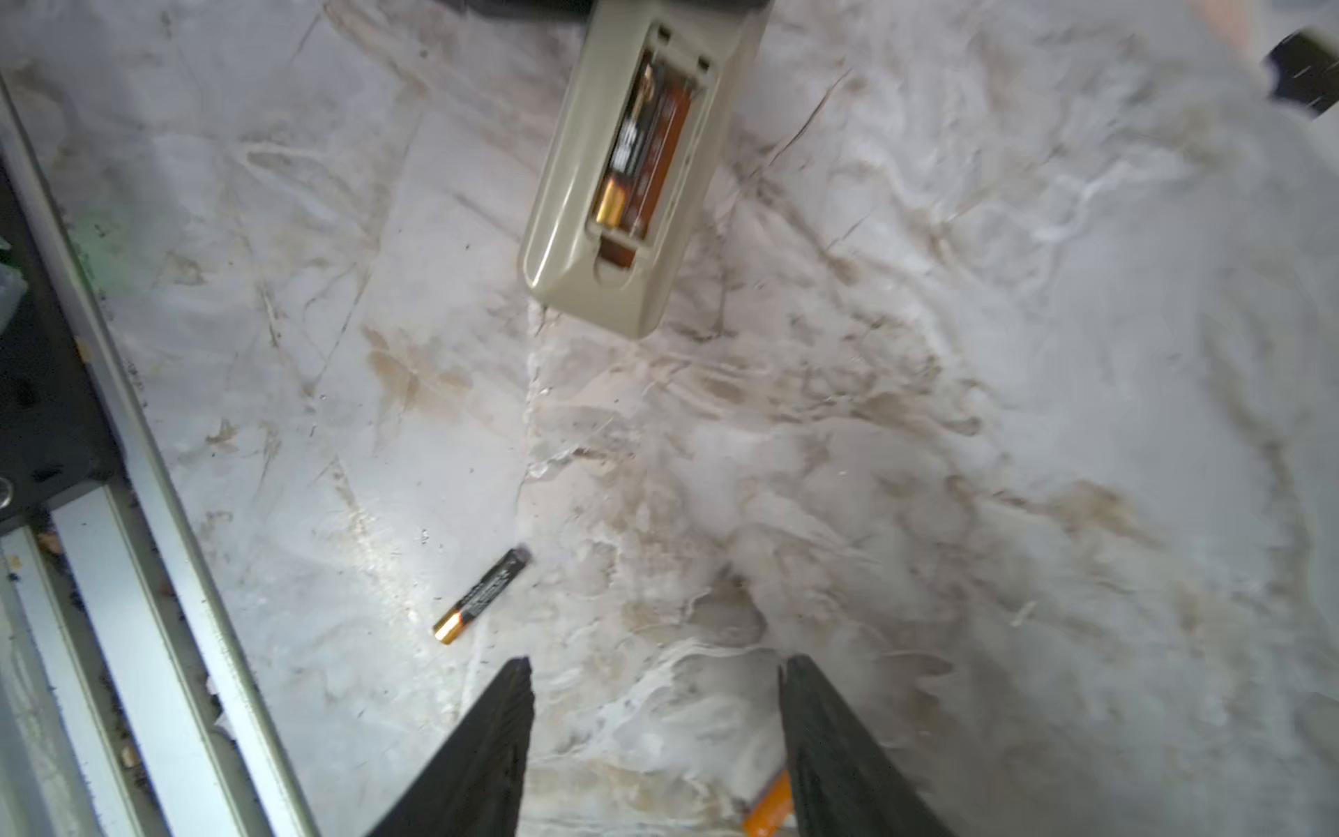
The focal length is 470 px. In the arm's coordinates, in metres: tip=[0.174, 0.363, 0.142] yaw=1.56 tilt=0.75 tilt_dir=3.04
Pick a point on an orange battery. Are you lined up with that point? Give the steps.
Orange battery: pixel (768, 808)
Spot straight below the gripper: (630, 612)
Error right in the picture ≈ 0.060 m
Error up in the picture ≈ -0.074 m
Picture right, in the arm's axes = (cos(yaw), sin(yaw)) = (cos(1.56), sin(1.56)) = (0.011, 1.000)
Picture up, in the arm's axes = (-sin(yaw), cos(yaw)) = (-1.000, 0.011)
Move = error right · picture right + error up · picture up = 0.060 · (0.011, 1.000) + (-0.074) · (-1.000, 0.011) = (0.075, 0.059) m
New position = tip + move = (0.174, 0.363) + (0.075, 0.059) = (0.249, 0.422) m
Distance to move = √(0.075² + 0.059²) = 0.095 m
Lined up (within 0.02 m)? 0.095 ≥ 0.02, so no
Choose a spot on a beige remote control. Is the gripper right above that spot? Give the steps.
Beige remote control: pixel (623, 166)
Spot straight below the gripper: (630, 612)
Error right in the picture ≈ -0.008 m
Error up in the picture ≈ 0.125 m
Picture right, in the arm's axes = (cos(yaw), sin(yaw)) = (cos(1.56), sin(1.56)) = (0.011, 1.000)
Picture up, in the arm's axes = (-sin(yaw), cos(yaw)) = (-1.000, 0.011)
Move = error right · picture right + error up · picture up = -0.008 · (0.011, 1.000) + 0.125 · (-1.000, 0.011) = (-0.125, -0.007) m
New position = tip + move = (0.174, 0.363) + (-0.125, -0.007) = (0.049, 0.356) m
Distance to move = √((-0.125)² + (-0.007)²) = 0.125 m
Lined up (within 0.02 m)? 0.125 ≥ 0.02, so no
